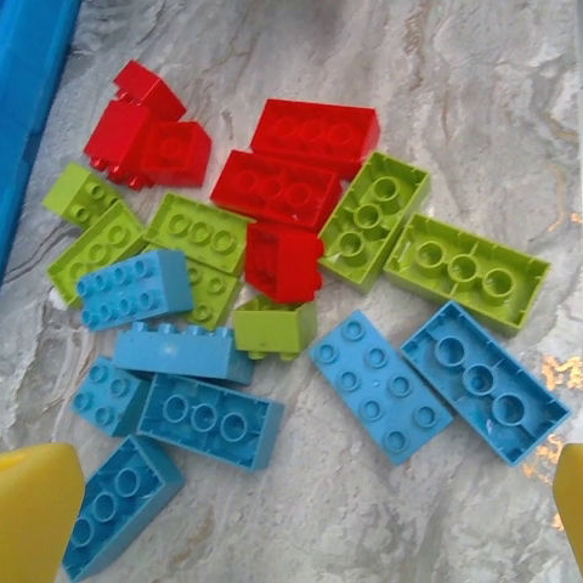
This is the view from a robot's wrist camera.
Which half of the frame is the better place to drop a tool that must not touch the small light blue brick near (146,286), right or left?
A: right
B: left
A: right
Between saying the small light blue brick near (146,286) is on the photo's right and saying it is on the photo's left, which is the mistake, the second or the first?
A: the second
B: the first
B: the first
